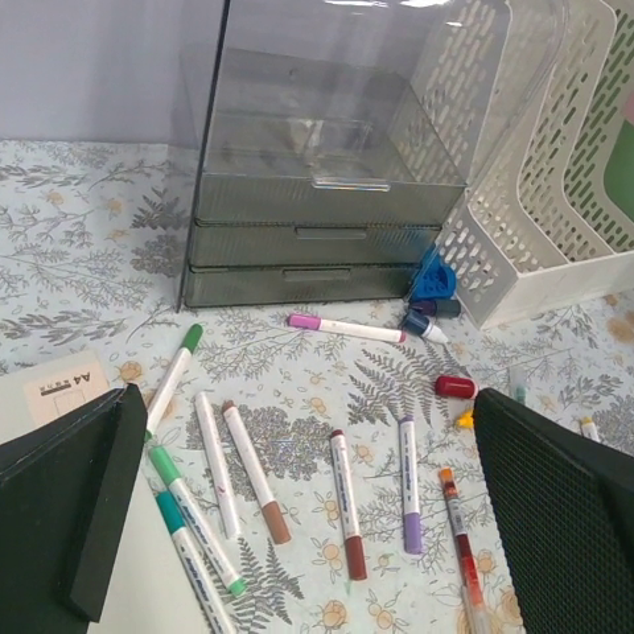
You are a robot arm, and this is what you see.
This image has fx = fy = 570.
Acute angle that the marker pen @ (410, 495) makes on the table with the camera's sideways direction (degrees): 89°
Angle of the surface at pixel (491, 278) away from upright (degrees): 0°
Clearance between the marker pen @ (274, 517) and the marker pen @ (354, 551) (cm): 4.5 cm
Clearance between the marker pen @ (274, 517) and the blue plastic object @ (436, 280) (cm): 24.1 cm
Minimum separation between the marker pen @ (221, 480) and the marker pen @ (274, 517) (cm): 1.1 cm
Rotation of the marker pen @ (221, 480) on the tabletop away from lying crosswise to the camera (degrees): 71°
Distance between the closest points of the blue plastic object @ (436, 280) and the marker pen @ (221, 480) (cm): 25.8 cm
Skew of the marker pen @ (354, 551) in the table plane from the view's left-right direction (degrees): 82°
